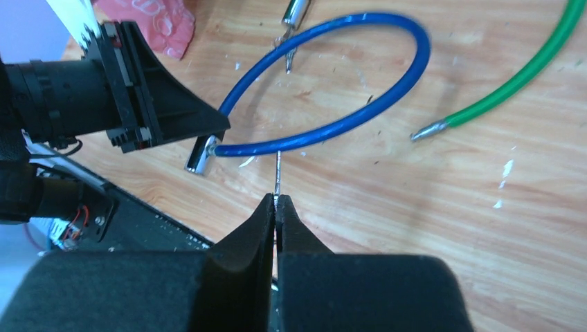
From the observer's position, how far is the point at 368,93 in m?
0.317

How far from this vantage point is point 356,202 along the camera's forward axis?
11.81 inches

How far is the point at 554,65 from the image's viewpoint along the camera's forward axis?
0.251 m

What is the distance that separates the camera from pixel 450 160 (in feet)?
0.889

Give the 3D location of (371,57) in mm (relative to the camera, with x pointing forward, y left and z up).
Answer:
(324, -88, 116)

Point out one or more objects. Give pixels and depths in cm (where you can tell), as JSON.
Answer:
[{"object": "thin silver metal key", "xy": [277, 173]}, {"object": "chrome lock cylinder", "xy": [201, 158], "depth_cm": 29.2}]

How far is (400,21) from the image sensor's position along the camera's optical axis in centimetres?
29.4

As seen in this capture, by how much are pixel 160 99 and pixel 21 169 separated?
0.954 feet

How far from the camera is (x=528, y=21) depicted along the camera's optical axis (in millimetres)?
266

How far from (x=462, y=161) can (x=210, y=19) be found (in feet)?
1.298

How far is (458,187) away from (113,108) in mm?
295

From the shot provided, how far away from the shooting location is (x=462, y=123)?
26.8 centimetres

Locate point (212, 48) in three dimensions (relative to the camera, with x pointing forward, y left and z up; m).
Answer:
(0.434, 0.114, 0.169)

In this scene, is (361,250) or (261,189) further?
(261,189)

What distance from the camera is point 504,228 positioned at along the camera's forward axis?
24.3 centimetres

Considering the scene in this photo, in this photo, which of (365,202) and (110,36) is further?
(365,202)

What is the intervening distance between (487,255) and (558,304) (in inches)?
2.07

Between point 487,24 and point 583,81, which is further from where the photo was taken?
point 487,24
